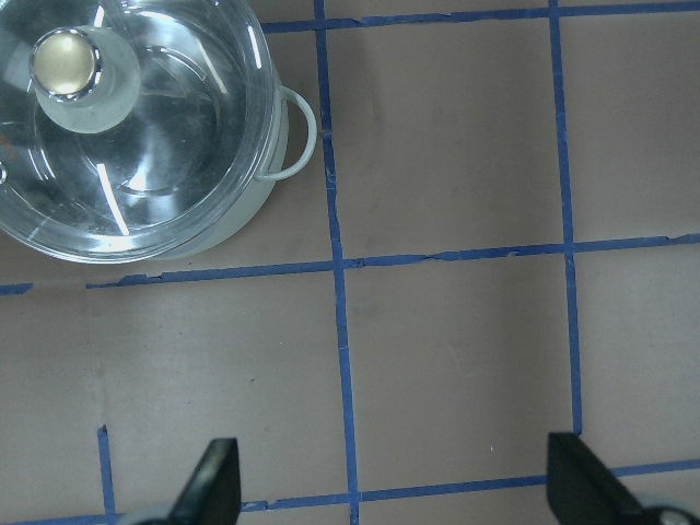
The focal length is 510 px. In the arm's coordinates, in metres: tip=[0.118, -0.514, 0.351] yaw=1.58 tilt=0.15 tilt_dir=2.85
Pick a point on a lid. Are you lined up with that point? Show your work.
Lid: at (107, 177)
Going straight down, the gripper lands at: (351, 330)
Offset right in the image ≈ -0.204 m
Offset up in the image ≈ 0.143 m
Image right, in the arm's axes = (cos(yaw), sin(yaw)) = (cos(1.58), sin(1.58)) = (-0.009, 1.000)
Image up, in the arm's axes = (-sin(yaw), cos(yaw)) = (-1.000, -0.009)
Move = offset right · image right + offset up · image up = -0.204 · (-0.009, 1.000) + 0.143 · (-1.000, -0.009) = (-0.141, -0.205) m
Goal = tip + move = (0.118, -0.514) + (-0.141, -0.205) = (-0.023, -0.719) m
Distance to move = √((-0.141)² + (-0.205)²) = 0.249 m
Lined up (within 0.02 m)? 0.249 ≥ 0.02, so no
